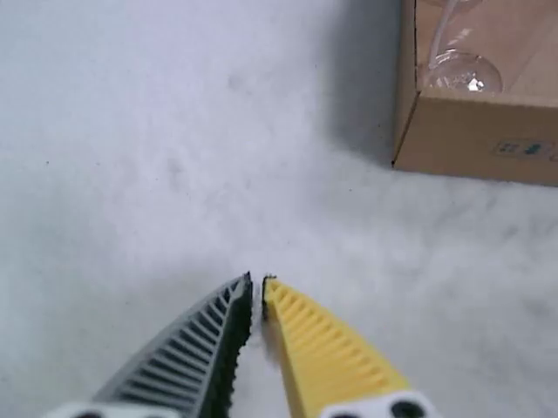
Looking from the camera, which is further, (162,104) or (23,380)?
(162,104)

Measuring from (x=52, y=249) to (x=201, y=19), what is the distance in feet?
0.476

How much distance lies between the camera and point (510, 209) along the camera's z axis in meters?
0.170

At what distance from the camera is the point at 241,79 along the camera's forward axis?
205 mm

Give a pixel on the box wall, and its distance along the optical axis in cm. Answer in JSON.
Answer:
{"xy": [471, 131], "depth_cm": 14.4}

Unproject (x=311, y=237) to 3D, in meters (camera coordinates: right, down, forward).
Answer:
(0.014, 0.011, 0.171)

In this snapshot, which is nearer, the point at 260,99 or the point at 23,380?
the point at 23,380

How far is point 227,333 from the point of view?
0.098m

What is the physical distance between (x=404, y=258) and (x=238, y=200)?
0.077 metres

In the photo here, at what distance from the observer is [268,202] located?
17.9cm

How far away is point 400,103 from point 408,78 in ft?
0.057

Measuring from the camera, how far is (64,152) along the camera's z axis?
196 mm

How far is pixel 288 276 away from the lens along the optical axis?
16.6cm

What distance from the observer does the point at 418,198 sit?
0.175 metres

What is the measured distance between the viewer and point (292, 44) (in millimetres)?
212

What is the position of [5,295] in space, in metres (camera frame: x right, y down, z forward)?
(-0.119, 0.037, 0.171)

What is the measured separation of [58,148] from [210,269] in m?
0.102
